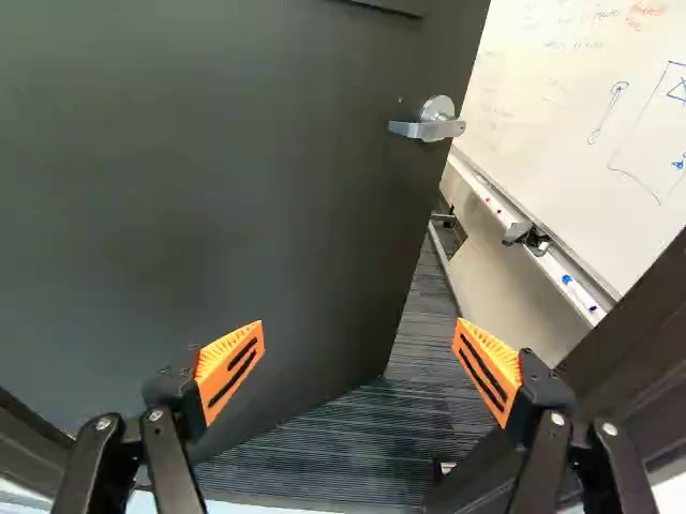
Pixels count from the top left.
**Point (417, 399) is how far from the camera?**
1.073 metres.

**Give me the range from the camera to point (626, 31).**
0.559 metres.

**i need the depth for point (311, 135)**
0.419 metres.

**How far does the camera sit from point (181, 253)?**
0.418 metres.

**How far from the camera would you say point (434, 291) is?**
1.617 metres.

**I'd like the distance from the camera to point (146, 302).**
0.430 metres.

